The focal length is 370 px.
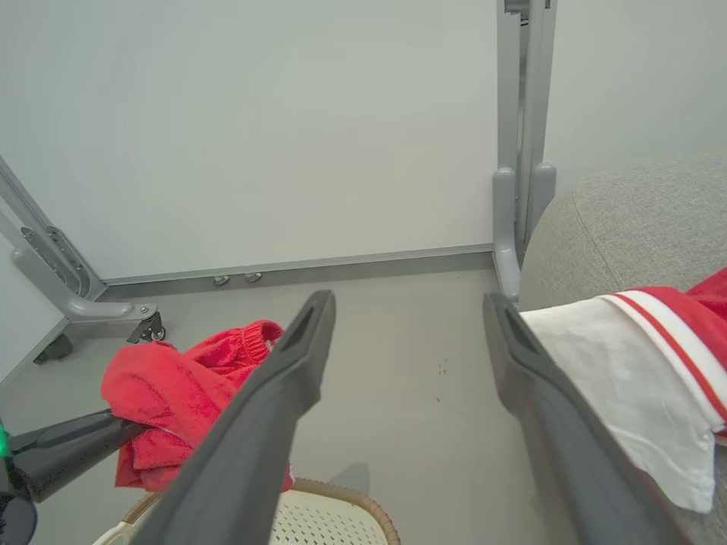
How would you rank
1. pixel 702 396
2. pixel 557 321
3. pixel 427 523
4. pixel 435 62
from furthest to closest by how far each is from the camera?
pixel 435 62 > pixel 427 523 > pixel 557 321 > pixel 702 396

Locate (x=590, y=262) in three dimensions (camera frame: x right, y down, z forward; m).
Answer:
(0.187, -0.008, 0.291)

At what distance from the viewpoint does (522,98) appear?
56.3 centimetres

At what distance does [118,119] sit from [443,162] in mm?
582

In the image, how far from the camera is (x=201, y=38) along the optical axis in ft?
1.901

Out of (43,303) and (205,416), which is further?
(43,303)

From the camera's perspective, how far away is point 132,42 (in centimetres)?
59.6

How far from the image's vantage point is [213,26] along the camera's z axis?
0.566m

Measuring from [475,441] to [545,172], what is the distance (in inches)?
17.81

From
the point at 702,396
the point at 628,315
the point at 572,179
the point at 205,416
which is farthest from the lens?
the point at 572,179

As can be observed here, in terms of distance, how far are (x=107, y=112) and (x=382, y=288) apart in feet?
1.974

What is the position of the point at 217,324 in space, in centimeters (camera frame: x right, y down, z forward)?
(-31.9, 11.4, 84.6)

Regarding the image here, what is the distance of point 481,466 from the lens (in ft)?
1.587

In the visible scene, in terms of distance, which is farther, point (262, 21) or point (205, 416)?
point (262, 21)

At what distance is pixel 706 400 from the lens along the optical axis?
0.138 metres

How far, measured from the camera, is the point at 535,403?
71 millimetres

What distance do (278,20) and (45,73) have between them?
425 mm

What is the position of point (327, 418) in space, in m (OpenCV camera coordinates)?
(-0.056, 0.233, 0.597)

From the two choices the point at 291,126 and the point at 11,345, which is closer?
the point at 291,126

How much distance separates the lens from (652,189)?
30.2cm

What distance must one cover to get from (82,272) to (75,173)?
26.0 cm

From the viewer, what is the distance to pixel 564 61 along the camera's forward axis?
1.704 feet

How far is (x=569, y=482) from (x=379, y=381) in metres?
0.592
